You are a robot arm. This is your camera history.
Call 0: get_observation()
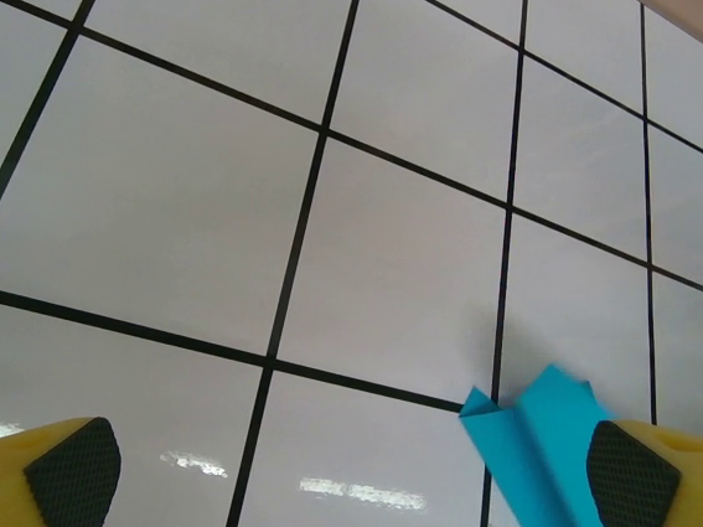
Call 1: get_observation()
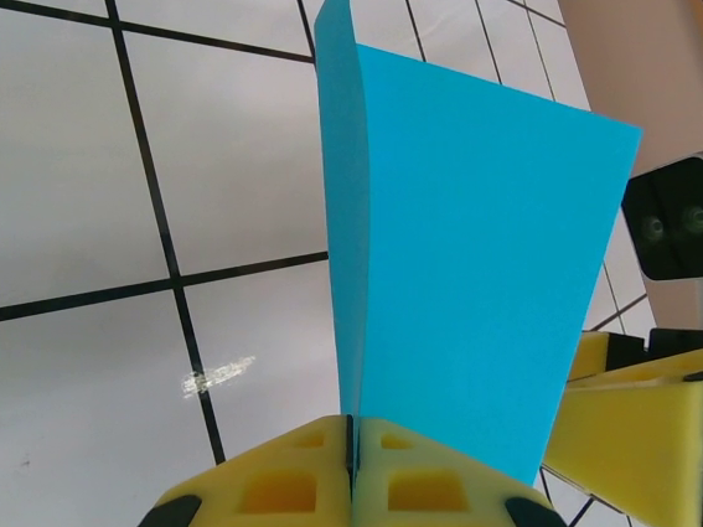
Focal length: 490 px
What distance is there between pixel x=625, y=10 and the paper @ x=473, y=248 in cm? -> 61.3
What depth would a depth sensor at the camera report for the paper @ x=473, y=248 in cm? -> 9.4
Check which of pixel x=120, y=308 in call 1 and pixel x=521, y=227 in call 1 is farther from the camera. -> pixel x=120, y=308 in call 1
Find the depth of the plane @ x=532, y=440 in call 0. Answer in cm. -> 21.1
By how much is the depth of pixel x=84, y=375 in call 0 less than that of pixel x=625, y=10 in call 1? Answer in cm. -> 40.3
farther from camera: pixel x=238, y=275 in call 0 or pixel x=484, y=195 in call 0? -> pixel x=484, y=195 in call 0
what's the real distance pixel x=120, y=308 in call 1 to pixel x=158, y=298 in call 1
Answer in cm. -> 1.3
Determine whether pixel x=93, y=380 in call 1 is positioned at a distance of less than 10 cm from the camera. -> No.
